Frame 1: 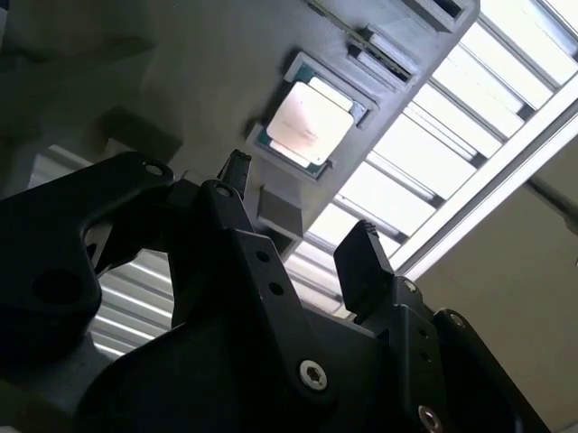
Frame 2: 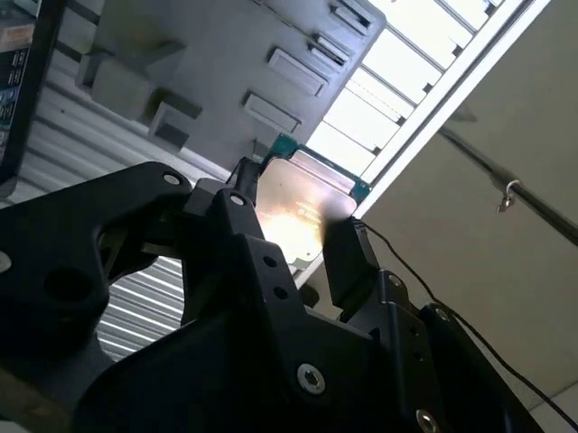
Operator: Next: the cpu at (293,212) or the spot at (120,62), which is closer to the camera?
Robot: The cpu at (293,212).
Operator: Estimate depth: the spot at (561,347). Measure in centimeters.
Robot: Around 186.5 cm.
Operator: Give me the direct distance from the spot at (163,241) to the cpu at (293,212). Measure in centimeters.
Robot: Around 6.0 cm.
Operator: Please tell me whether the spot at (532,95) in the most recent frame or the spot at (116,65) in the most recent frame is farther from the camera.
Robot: The spot at (532,95) in the most recent frame.
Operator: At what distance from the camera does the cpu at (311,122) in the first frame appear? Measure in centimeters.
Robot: Around 21.1 cm.
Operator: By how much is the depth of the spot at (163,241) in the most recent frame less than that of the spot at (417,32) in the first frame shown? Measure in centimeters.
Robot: 9.8 cm.
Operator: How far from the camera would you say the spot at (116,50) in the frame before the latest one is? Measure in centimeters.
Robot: Around 17.5 cm.
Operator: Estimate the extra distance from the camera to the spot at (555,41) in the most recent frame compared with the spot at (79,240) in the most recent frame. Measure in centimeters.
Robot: Around 103.8 cm.
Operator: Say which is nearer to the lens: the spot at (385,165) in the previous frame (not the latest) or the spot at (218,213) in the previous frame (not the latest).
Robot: The spot at (218,213) in the previous frame (not the latest).
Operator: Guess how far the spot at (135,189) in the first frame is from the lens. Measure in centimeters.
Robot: Around 9.0 cm.
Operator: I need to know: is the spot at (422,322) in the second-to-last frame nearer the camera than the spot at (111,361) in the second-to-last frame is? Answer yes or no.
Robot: No.
